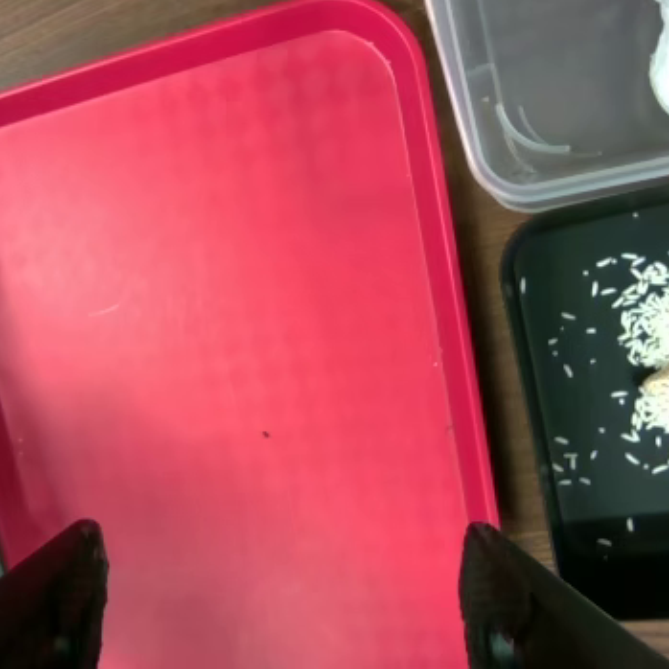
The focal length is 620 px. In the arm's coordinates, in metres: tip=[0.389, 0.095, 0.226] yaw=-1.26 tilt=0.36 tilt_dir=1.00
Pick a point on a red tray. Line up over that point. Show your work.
Red tray: pixel (183, 206)
Where the gripper would land: (390, 326)
Offset right in the picture ≈ -0.113 m
Offset up in the picture ≈ 0.059 m
Picture right, in the arm's axes = (cos(yaw), sin(yaw)) = (cos(-1.26), sin(-1.26)) = (0.306, -0.952)
Picture up, in the arm's axes = (-sin(yaw), cos(yaw)) = (0.952, 0.306)
Move = offset right · picture right + offset up · picture up = -0.113 · (0.306, -0.952) + 0.059 · (0.952, 0.306) = (0.022, 0.126) m
Target = tip + move = (0.389, 0.095) + (0.022, 0.126) = (0.411, 0.221) m
Distance to move = √(0.022² + 0.126²) = 0.128 m
Lined up before moving (within 0.02 m)? 0.128 ≥ 0.02, so no
